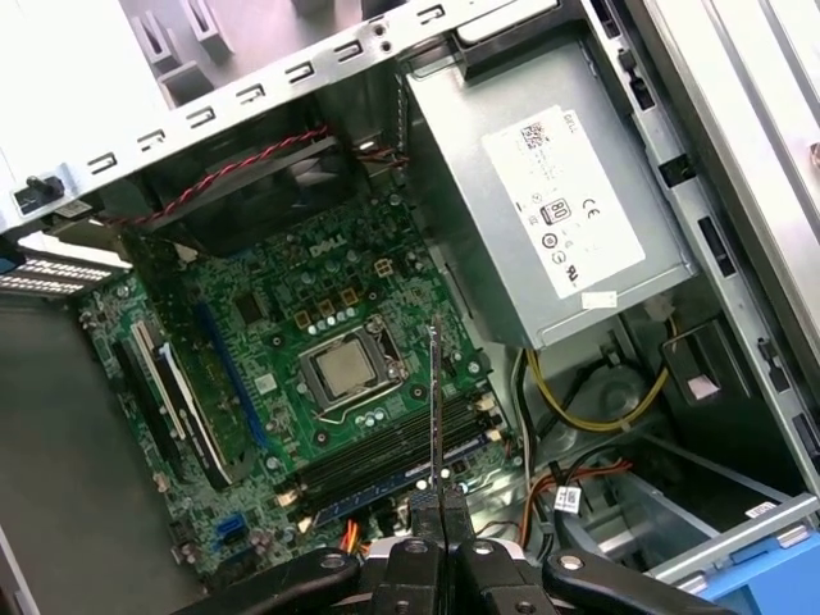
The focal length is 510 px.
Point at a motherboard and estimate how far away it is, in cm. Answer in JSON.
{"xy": [269, 365], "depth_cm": 35.9}
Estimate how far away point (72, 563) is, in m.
0.26
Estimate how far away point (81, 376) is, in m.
0.34
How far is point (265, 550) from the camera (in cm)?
34.9
